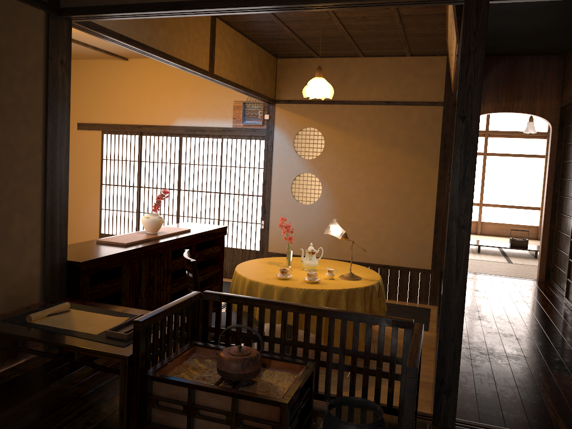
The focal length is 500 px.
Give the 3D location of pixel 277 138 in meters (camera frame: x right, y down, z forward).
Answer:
(-0.12, -0.82, 6.62)

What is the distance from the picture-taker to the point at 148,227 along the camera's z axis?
13.8ft

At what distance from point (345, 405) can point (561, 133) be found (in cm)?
474

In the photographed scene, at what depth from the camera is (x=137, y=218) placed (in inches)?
291

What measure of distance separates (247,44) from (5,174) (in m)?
3.53

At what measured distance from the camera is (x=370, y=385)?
378 cm

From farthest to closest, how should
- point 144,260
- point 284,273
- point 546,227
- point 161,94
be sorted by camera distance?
point 161,94 > point 546,227 > point 284,273 > point 144,260

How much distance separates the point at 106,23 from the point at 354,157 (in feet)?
12.2

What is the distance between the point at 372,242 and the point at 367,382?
13.0ft

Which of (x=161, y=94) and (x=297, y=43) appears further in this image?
(x=161, y=94)

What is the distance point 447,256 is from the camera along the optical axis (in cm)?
231

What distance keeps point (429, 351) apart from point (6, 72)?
13.1 feet

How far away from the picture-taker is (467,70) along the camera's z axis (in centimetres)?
224

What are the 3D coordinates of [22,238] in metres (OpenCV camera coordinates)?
(-1.48, 0.21, 2.79)

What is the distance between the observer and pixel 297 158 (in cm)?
655

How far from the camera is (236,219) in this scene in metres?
8.80

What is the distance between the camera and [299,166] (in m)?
6.55

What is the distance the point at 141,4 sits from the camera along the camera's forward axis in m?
2.73

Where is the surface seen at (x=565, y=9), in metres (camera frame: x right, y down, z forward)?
(2.28, -1.56, 4.04)

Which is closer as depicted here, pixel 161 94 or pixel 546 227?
pixel 546 227

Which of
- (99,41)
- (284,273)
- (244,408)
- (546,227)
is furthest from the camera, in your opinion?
(99,41)

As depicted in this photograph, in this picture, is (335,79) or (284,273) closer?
(284,273)

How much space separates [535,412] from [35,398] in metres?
2.52
